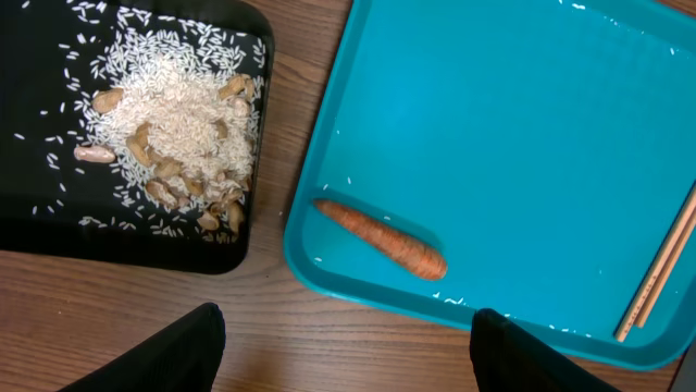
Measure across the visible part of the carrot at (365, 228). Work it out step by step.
Physical span ~ 12.3 cm
Edge pixels: (317, 200), (445, 274)
Apparent span = sqrt((445 - 317)**2 + (274 - 200)**2) = 148 px
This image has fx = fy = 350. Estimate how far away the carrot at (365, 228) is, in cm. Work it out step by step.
Depth = focal length * physical span / apparent span = 350 * 12.3 / 148 = 29.1 cm
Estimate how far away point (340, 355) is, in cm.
32.8
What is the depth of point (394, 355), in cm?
33.4
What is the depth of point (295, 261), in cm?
28.9
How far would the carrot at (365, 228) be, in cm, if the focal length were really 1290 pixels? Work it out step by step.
Depth = focal length * physical span / apparent span = 1290 * 12.3 / 148 = 107.2 cm
